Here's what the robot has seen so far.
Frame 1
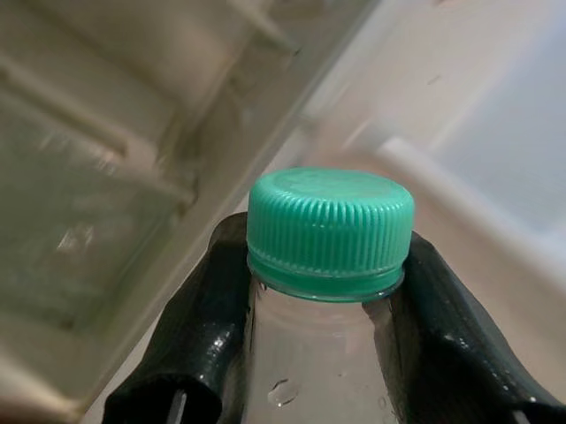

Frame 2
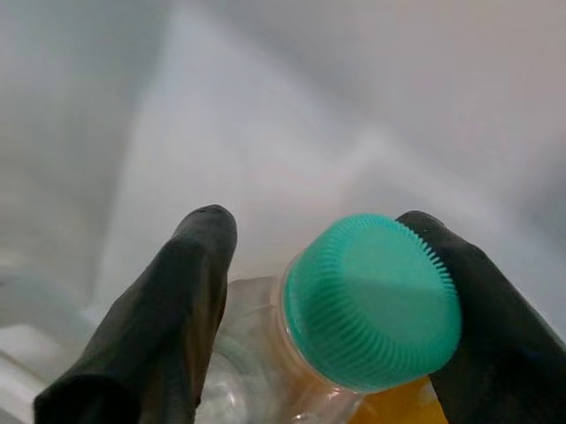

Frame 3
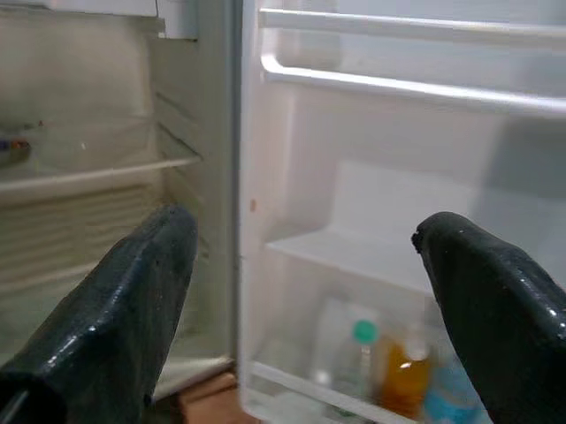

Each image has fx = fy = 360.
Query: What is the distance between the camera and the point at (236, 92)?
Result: 16.3 inches.
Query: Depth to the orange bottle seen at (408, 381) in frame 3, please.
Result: 18.2 inches.
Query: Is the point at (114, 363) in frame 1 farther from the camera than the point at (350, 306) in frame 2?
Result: Yes.
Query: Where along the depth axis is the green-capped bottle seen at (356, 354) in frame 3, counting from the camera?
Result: 19.7 inches.
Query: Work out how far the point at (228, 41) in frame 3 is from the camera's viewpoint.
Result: 15.4 inches.
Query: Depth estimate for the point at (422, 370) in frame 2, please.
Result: 2.5 inches.
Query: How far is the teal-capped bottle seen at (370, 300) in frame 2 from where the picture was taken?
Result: 2.5 inches.
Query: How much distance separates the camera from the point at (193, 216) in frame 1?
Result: 12.4 inches.
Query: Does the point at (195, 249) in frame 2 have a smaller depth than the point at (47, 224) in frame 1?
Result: Yes.
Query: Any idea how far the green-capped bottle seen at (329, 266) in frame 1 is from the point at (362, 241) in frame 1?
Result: 0.3 inches.
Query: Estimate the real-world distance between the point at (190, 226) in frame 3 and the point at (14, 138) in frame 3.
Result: 21.7 inches.
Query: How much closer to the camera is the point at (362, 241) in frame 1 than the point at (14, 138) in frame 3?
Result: 17.5 inches.
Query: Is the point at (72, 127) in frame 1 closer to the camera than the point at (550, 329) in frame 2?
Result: No.
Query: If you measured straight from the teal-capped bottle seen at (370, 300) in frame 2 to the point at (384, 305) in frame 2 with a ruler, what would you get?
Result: 0.1 inches.
